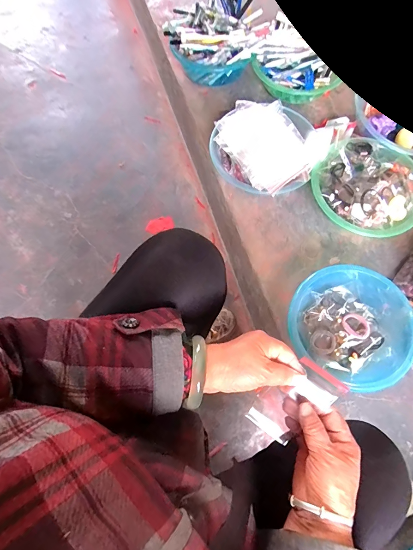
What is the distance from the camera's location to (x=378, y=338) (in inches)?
22.46

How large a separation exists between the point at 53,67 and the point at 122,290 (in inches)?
42.12

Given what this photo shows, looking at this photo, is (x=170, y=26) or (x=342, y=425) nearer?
(x=342, y=425)

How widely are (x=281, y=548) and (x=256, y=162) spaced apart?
61.0cm

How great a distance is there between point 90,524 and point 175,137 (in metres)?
1.055

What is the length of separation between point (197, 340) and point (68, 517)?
0.191 m

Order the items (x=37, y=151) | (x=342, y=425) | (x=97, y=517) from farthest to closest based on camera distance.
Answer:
(x=37, y=151), (x=342, y=425), (x=97, y=517)

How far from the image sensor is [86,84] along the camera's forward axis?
110.0cm

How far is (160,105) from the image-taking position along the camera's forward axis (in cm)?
108.1

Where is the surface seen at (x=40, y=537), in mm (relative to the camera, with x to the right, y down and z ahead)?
(-84, 133, 155)

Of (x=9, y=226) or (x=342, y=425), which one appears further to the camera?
(x=9, y=226)

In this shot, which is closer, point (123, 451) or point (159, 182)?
point (123, 451)

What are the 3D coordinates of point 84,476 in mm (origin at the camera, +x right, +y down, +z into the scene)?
(-75, 125, 191)

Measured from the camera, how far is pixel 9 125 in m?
1.042

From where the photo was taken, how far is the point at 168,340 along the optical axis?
1.024 feet

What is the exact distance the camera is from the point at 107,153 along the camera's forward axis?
3.331ft

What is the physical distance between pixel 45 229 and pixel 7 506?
869 millimetres

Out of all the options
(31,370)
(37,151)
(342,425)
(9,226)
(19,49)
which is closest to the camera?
(31,370)

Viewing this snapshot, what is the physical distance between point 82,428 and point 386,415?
57.0 centimetres

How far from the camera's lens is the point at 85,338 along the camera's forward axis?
0.993ft

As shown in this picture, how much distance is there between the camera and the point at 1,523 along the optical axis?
148mm

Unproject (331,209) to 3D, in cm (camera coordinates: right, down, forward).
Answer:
(26.1, -13.5, 66.9)

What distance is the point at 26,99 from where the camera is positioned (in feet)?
3.472
